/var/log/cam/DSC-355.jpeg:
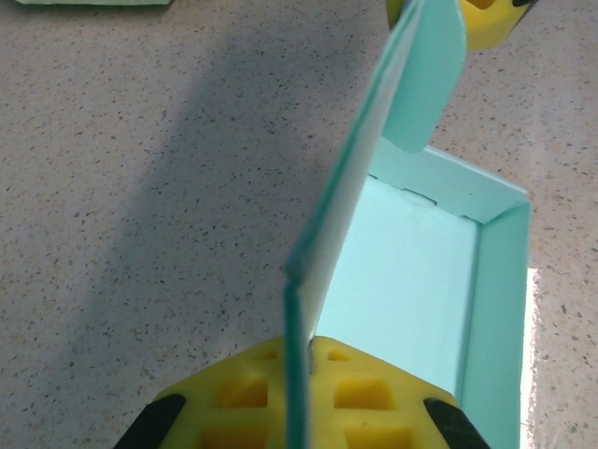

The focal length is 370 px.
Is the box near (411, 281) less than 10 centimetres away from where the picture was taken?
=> Nope
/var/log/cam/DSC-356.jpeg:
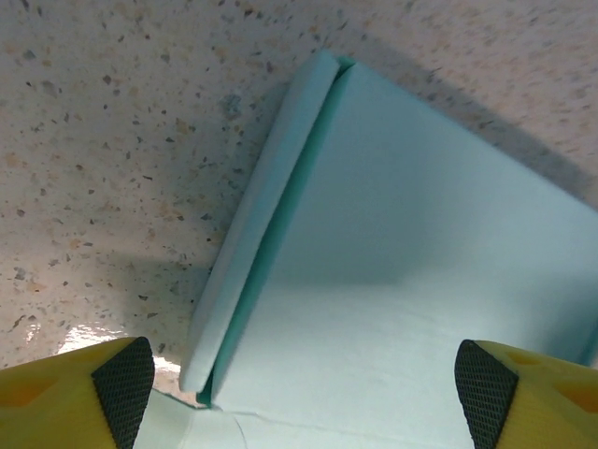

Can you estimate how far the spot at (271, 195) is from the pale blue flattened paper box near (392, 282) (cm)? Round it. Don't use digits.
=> Five centimetres
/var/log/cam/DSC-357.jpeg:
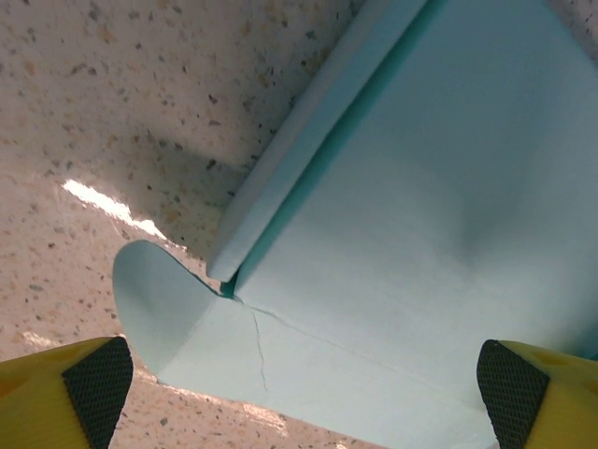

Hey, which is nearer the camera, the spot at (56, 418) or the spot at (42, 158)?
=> The spot at (56, 418)
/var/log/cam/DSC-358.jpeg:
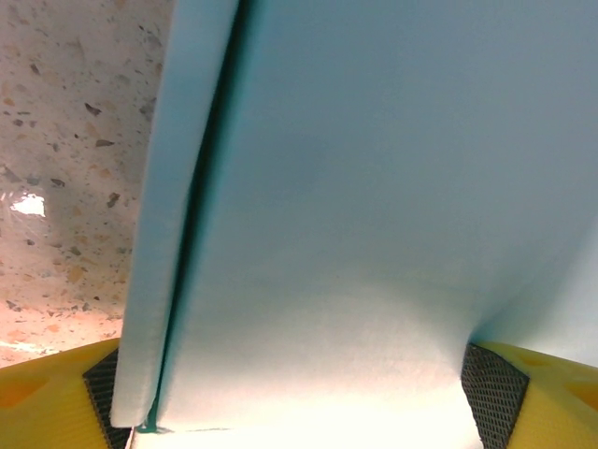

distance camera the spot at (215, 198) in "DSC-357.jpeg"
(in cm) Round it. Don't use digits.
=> Thirteen centimetres
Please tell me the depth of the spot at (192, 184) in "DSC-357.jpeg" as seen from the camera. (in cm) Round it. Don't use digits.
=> Thirteen centimetres
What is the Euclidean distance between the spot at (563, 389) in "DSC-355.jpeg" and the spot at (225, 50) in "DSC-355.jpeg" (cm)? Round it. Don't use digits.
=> Thirty-six centimetres
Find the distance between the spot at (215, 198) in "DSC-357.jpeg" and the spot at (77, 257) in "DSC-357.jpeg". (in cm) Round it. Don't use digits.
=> Six centimetres
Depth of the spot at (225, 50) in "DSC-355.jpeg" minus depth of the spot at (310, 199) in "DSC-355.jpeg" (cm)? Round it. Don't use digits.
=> Six centimetres
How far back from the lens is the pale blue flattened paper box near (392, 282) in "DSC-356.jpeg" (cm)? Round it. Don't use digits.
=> Twelve centimetres
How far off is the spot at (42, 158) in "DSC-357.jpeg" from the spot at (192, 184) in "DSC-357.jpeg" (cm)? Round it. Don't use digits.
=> Five centimetres
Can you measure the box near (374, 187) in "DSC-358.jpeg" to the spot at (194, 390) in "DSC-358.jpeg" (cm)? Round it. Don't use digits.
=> Six centimetres
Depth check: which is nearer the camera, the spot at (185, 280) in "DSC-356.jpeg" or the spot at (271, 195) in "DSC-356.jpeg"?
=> The spot at (271, 195) in "DSC-356.jpeg"
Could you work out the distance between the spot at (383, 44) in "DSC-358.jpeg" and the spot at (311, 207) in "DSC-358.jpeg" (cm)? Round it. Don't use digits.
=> Three centimetres
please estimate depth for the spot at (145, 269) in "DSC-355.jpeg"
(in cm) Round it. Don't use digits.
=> Twenty-six centimetres
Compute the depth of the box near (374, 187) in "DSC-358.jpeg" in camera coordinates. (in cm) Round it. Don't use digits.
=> Eight centimetres
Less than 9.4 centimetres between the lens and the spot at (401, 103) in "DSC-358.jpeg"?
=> Yep
